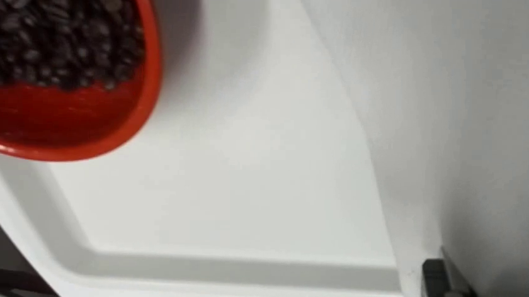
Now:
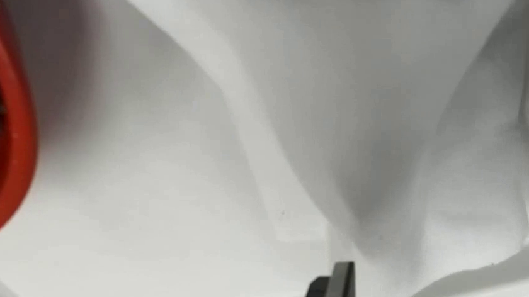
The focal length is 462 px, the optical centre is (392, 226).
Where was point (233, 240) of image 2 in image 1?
[236, 203]
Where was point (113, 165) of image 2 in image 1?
[173, 129]
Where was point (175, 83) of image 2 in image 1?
[236, 92]
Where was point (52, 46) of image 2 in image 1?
[166, 46]
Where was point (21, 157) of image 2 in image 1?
[137, 120]
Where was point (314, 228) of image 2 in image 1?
[297, 213]
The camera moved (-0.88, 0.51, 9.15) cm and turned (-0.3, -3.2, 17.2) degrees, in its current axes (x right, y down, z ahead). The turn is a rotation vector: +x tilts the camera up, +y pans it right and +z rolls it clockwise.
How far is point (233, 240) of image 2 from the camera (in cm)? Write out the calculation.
In image 1: (236, 203)
Lens distortion: small
With the camera's turn undone = (236, 203) rotated by (0.3, 3.2, -17.2) degrees = (264, 244)
Disparity in x = 264 − 233 = 31 px
Pixels from centre = 264 − 392 = -128 px
Depth = (focal length × move right − pixels from centre × move ahead) ÷ disparity = (462 × (-0.88) − (-128) × 9.15) ÷ 31 = (-406.56 − (-1171.2)) ÷ 31 = 764.64 ÷ 31 = 24.7 cm
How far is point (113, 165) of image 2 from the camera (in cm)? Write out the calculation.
In image 1: (173, 129)
Lens distortion: small
With the camera's turn undone = (173, 129) rotated by (0.3, 3.2, -17.2) degrees = (185, 193)
Disparity in x = 185 − 113 = 72 px
Pixels from centre = 185 − 392 = -207 px
Depth = (focal length × move right − pixels from centre × move ahead) ÷ disparity = (462 × (-0.88) − (-207) × 9.15) ÷ 72 = (-406.56 − (-1894.05)) ÷ 72 = 1487.49 ÷ 72 = 20.7 cm
